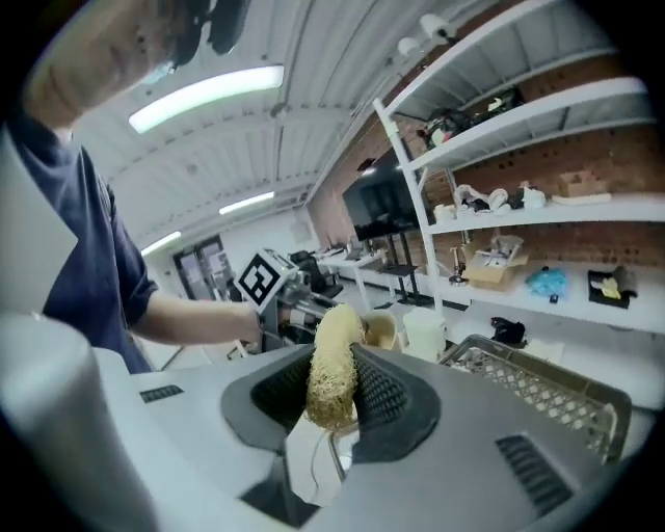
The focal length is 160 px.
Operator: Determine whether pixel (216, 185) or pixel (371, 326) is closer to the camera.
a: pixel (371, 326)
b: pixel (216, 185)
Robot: a: pixel (371, 326)
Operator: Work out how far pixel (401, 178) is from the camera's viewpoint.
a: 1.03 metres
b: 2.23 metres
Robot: a: 1.03 metres
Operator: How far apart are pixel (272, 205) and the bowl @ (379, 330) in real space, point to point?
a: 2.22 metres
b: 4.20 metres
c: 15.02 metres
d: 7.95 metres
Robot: b: 4.20 metres
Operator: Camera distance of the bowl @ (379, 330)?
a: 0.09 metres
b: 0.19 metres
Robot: b: 0.19 metres
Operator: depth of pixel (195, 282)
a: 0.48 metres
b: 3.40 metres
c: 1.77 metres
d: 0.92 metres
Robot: b: 3.40 metres
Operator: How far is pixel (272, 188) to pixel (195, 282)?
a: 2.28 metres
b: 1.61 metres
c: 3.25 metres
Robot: c: 3.25 metres
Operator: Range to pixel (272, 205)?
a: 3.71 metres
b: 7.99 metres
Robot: a: 3.71 metres
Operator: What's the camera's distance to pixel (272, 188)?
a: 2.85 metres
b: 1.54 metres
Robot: a: 2.85 metres
